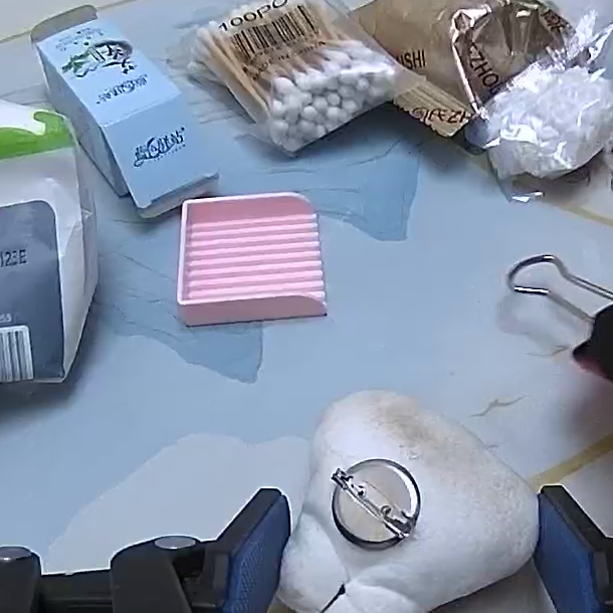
> Compared with the right side of the image, does the left side show less or more of the white plush tooth?
less
> With image rows numbered from the top starting at zero, is the row number of the white plush tooth smaller than that of the brown foil packet at pixel [469, 44]?
no
> If the white plush tooth were pushed to the left in the image, would it end up nearer the photo's centre?
yes
